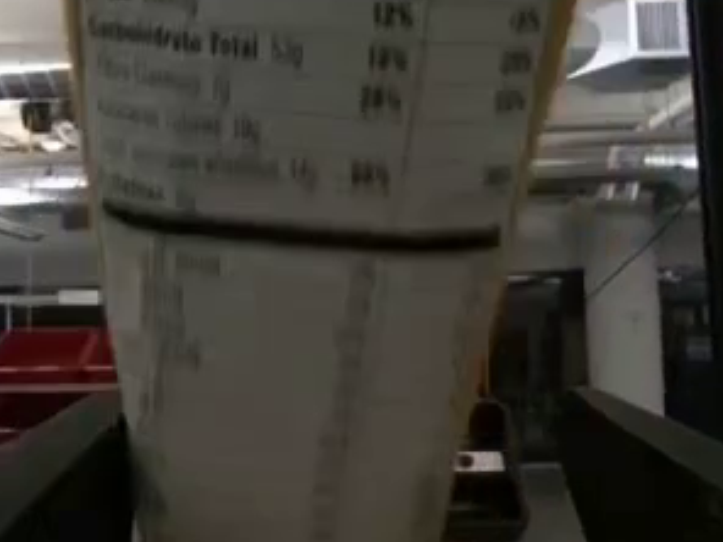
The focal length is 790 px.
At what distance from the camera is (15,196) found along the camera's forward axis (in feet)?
16.138

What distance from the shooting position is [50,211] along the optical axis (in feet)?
16.667

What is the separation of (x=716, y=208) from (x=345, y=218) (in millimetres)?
598

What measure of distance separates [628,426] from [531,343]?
18.473 ft

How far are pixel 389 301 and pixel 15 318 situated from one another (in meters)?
5.124

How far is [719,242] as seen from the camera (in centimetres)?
61.1

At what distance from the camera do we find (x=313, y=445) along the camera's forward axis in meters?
0.093

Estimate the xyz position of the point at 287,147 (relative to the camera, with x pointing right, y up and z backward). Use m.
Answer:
(-0.008, 0.012, -0.079)

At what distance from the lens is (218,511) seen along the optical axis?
0.314 feet

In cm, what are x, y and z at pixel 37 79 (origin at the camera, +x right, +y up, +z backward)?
(-167.2, 99.0, -397.7)

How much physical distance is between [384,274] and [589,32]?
4.082 m

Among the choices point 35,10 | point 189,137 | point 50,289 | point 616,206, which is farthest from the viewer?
point 616,206

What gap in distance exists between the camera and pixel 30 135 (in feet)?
15.623

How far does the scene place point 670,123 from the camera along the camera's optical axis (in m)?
5.088

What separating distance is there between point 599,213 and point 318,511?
5.959 meters

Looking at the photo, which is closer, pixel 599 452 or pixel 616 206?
pixel 599 452

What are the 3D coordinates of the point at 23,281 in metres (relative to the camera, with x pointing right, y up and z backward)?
(-2.171, -0.070, -4.908)

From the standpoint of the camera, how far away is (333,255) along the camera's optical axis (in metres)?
0.084

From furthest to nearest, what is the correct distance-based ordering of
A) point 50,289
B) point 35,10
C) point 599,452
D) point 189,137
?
point 50,289, point 35,10, point 599,452, point 189,137

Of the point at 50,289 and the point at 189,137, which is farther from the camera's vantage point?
the point at 50,289

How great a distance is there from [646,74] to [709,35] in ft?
11.706

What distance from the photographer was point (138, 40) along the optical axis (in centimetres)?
7.5

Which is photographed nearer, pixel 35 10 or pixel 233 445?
pixel 233 445
